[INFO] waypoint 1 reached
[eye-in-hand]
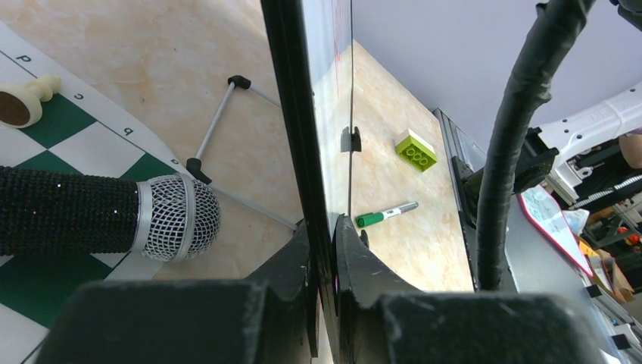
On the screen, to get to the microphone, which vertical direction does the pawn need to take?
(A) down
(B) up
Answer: A
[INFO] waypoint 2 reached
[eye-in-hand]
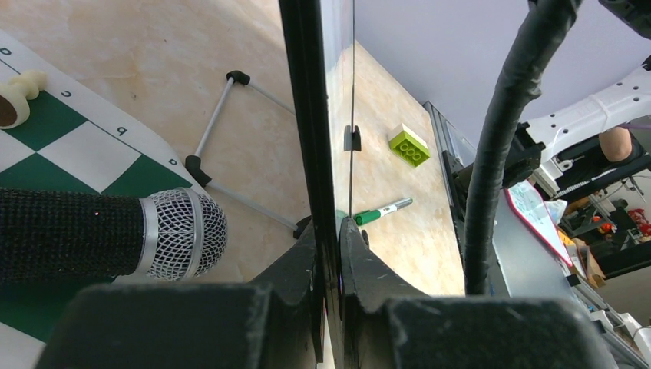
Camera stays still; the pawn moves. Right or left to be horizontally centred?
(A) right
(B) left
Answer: A
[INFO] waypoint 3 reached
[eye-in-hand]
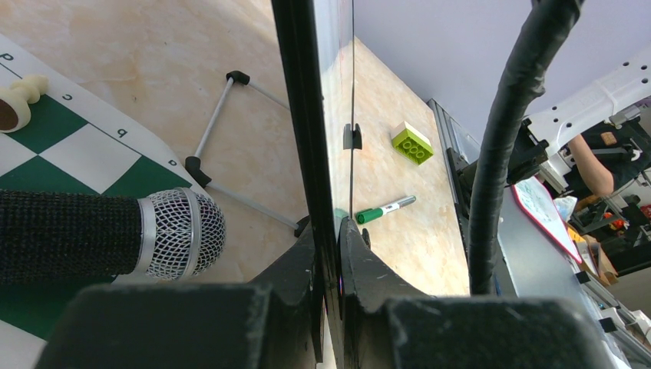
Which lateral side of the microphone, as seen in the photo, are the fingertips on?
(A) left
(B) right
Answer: B
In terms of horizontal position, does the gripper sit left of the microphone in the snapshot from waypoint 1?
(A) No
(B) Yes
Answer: A
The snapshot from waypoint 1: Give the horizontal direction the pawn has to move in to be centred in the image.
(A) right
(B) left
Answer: A
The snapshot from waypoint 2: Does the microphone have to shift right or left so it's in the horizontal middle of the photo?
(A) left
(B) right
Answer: B
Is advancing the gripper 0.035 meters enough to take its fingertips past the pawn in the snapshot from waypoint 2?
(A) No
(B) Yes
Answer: A
